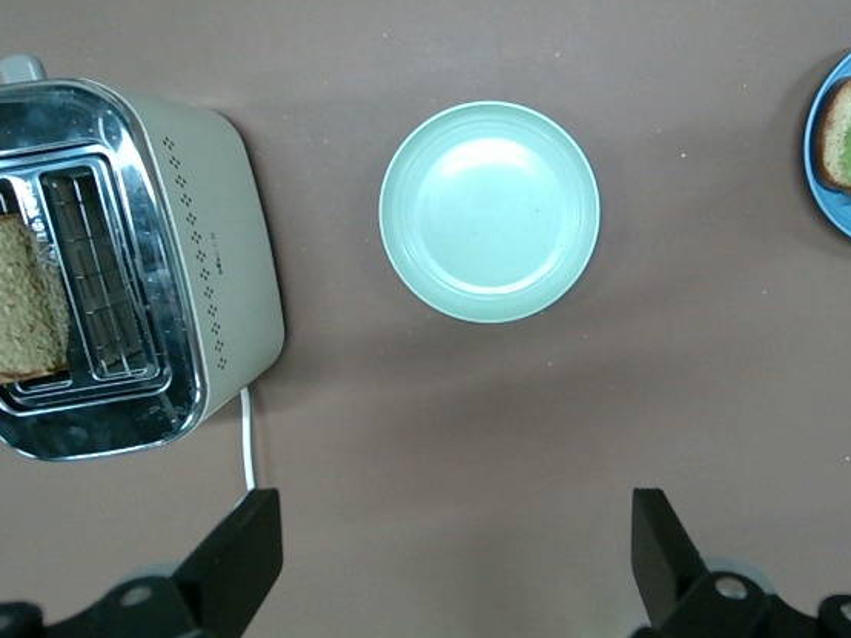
- the mint-green plate located at column 489, row 203 width: 20.0 cm.
